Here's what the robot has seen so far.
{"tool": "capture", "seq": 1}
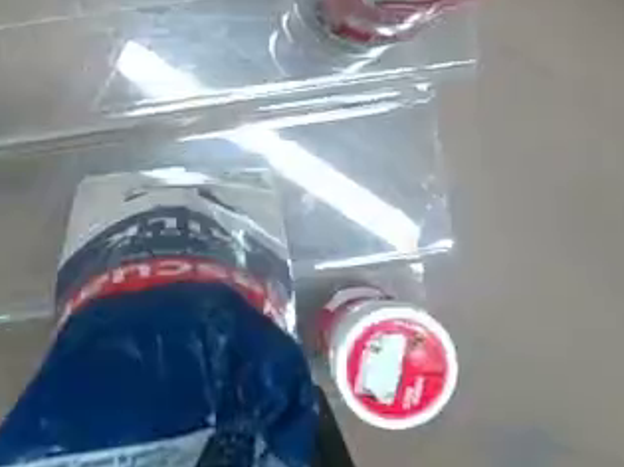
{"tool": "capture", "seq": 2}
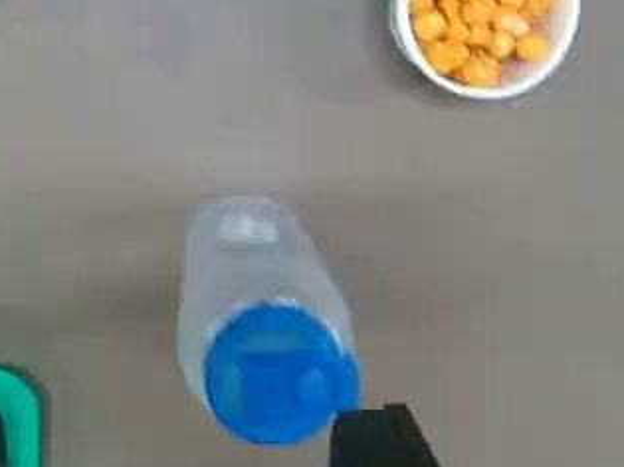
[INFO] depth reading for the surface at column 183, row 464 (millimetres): 612
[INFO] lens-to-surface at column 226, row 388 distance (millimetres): 338
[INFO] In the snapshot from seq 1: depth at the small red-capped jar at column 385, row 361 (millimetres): 348
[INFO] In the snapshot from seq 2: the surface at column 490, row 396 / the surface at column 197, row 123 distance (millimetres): 316
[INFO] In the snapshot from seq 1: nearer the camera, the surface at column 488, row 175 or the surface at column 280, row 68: surface at column 280, row 68
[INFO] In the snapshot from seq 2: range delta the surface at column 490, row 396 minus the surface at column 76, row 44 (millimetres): 107
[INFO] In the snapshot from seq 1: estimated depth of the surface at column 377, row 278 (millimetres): 463
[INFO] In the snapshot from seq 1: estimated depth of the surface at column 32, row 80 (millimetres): 278
